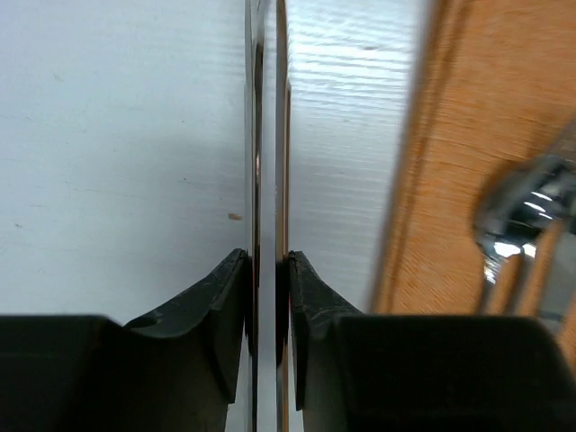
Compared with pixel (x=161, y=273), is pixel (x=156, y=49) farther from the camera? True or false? False
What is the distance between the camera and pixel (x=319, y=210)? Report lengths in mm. 177
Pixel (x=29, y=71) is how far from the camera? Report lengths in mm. 164
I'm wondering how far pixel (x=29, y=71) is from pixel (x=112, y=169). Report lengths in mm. 57
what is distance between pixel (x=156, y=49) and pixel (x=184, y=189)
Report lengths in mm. 65
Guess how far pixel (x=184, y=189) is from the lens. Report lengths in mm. 176
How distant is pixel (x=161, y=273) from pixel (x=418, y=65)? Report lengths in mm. 162
